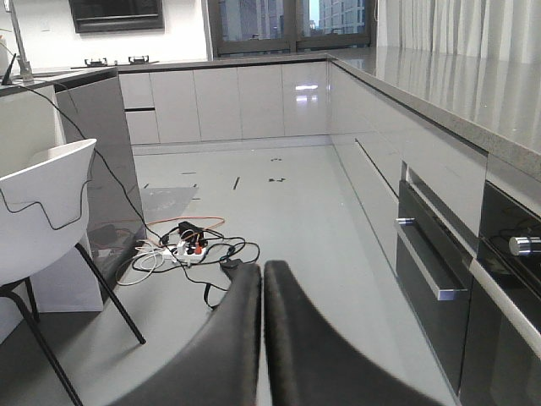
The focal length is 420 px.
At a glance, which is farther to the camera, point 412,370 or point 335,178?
point 335,178

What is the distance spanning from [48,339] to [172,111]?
2387mm

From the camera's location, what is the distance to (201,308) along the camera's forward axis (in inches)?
64.53

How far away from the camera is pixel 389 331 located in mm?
1462

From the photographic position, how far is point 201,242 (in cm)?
208.5

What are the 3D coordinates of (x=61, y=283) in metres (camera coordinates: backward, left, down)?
(-1.649, 0.783, 0.388)

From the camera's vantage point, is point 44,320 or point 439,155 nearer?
point 439,155

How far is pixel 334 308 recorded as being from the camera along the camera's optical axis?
5.221 feet

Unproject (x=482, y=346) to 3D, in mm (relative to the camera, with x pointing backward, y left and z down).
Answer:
(-892, -468, 342)

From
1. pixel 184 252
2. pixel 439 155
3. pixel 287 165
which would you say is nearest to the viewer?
pixel 439 155

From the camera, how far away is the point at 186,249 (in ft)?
6.67

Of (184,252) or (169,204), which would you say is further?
(169,204)

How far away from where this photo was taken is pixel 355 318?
1.53 m

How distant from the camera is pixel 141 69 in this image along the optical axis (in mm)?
3470

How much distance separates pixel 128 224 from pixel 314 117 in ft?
6.85

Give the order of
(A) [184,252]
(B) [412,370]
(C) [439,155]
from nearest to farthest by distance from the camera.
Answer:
(C) [439,155], (B) [412,370], (A) [184,252]

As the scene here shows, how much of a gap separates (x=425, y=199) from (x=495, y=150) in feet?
1.49

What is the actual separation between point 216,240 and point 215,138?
66.78 inches

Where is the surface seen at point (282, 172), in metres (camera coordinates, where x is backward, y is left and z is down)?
(-3.058, -0.159, -0.086)

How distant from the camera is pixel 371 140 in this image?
73.63 inches

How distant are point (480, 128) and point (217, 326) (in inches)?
32.89

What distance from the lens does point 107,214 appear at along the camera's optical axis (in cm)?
179.6

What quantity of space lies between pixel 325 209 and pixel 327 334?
238.3cm
